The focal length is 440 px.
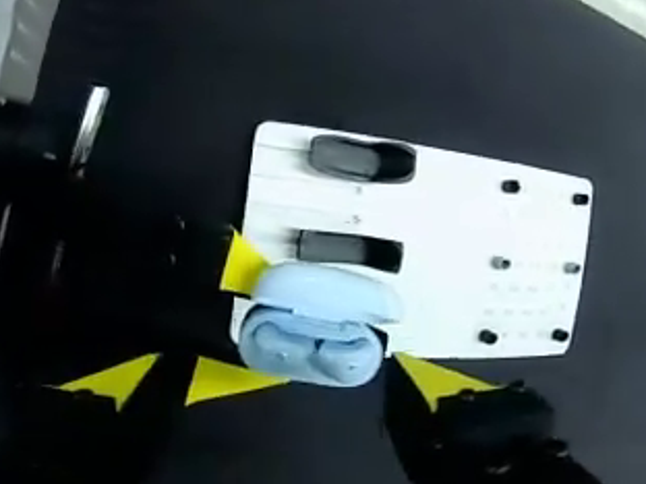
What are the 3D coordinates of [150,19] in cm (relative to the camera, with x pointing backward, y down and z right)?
(-26.9, -16.0, -12.4)

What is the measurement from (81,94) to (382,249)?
9.31 inches

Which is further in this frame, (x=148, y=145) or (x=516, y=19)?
(x=516, y=19)

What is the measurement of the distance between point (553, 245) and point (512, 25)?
0.626ft

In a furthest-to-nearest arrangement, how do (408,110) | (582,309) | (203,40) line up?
(582,309), (408,110), (203,40)

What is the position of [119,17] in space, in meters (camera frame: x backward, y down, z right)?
(-0.265, -0.163, -0.148)

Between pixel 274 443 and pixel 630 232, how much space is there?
381 mm

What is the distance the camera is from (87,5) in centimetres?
25.9

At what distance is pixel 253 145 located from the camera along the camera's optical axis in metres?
0.288

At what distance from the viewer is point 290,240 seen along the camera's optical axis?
0.297m

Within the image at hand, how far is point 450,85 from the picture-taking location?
12.31 inches

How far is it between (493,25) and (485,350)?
0.881 feet

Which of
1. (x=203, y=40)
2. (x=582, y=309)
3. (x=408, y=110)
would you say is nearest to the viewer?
(x=203, y=40)

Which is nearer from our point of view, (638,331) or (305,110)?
(305,110)

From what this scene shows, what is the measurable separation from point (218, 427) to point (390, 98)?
0.904 ft

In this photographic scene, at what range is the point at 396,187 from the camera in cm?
30.7

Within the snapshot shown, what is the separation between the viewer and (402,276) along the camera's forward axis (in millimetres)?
314

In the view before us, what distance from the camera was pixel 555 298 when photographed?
341mm

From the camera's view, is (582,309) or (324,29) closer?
(324,29)

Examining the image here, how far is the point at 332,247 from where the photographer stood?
0.919 feet

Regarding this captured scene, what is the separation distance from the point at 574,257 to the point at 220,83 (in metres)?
0.324

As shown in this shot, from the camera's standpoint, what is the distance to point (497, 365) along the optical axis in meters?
0.340

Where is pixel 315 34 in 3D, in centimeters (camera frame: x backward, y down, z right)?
(-29.2, -15.0, -0.4)
